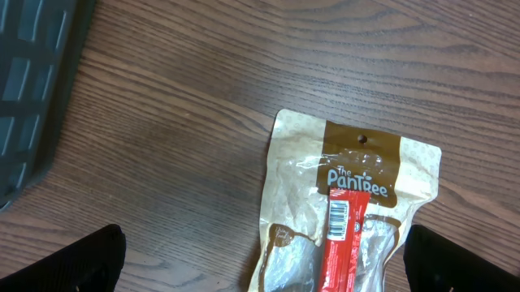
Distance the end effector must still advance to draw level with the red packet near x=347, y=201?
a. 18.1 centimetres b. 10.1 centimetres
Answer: b
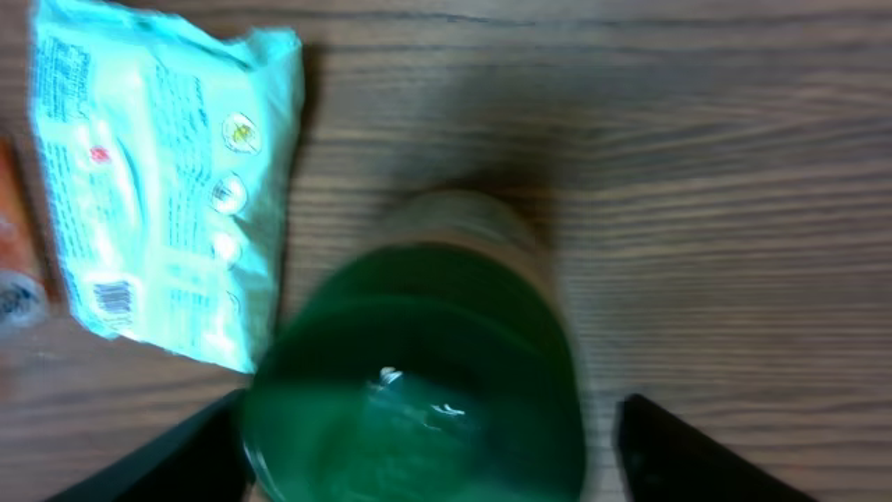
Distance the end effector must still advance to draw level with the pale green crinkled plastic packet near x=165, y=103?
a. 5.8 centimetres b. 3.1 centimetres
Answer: a
